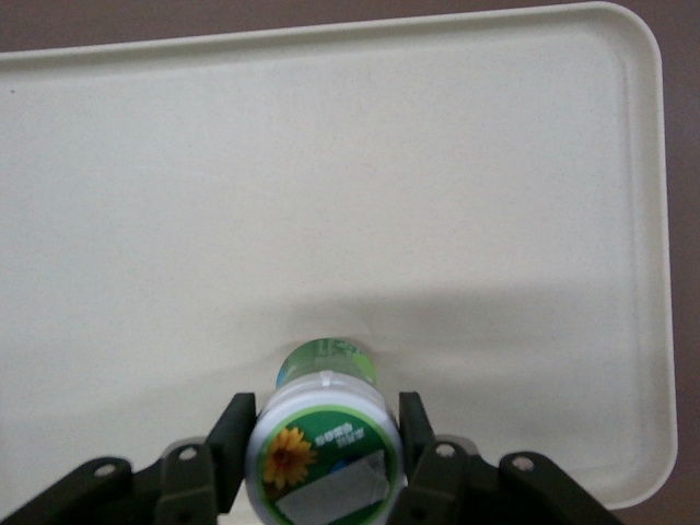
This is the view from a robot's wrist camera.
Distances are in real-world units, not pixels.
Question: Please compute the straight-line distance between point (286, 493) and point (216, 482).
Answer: That's roughly 1.4 inches.

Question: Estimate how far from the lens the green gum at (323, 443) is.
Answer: The camera is 5.3 inches from the green gum at (323, 443).

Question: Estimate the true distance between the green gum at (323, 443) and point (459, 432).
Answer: That's roughly 4.8 inches.

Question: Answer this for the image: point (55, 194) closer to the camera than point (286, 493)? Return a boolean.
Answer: false

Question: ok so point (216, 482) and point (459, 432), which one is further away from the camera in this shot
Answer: Point (459, 432) is farther.

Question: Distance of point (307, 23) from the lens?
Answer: 8.4 inches.

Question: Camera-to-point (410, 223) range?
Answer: Roughly 8.7 inches from the viewpoint.

